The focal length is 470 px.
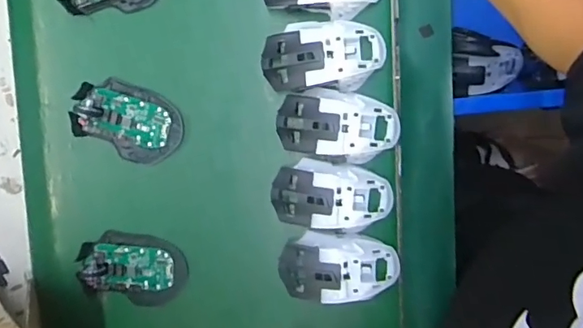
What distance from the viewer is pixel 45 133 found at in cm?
51.1

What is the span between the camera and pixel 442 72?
0.450m

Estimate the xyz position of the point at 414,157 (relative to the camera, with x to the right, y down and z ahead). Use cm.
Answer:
(12.0, -0.7, 46.3)

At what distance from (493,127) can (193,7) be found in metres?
0.815

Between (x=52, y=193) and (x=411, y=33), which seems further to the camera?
(x=52, y=193)

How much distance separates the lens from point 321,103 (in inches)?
17.41

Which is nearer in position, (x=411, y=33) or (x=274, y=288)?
(x=411, y=33)

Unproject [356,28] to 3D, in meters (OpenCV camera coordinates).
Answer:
(0.061, -0.128, 0.445)

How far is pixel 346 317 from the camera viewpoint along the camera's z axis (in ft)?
1.605

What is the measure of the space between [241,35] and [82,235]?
0.274 metres

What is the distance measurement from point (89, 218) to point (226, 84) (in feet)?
0.680

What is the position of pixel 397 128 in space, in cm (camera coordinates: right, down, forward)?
(10.2, -3.4, 45.7)

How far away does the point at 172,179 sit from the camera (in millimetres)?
496

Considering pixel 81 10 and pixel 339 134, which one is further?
pixel 81 10

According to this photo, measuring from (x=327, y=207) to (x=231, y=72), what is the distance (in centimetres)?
16.9

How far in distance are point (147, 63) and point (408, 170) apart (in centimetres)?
28.7

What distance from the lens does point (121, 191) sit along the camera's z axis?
0.500 metres

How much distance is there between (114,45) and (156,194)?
0.160 m

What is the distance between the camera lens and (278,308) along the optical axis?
1.625ft

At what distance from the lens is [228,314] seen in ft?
1.640

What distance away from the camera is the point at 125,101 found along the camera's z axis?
48.9cm
